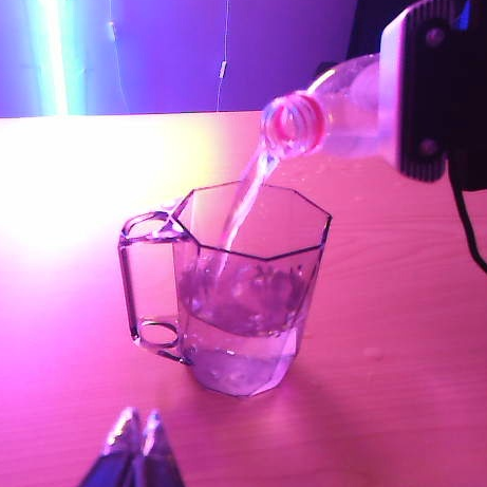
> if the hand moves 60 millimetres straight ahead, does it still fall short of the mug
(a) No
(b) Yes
(b)
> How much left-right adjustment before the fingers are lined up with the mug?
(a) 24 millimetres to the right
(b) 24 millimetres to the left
(a)
